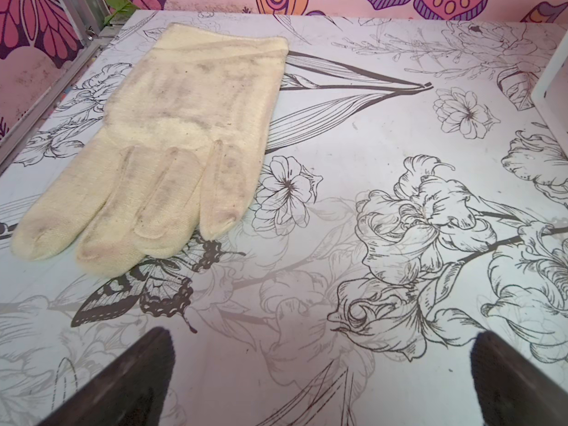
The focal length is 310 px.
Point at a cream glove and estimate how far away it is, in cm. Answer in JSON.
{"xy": [169, 164], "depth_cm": 21.3}
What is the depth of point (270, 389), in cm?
14.7
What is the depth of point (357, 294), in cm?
17.4
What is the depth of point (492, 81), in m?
0.31
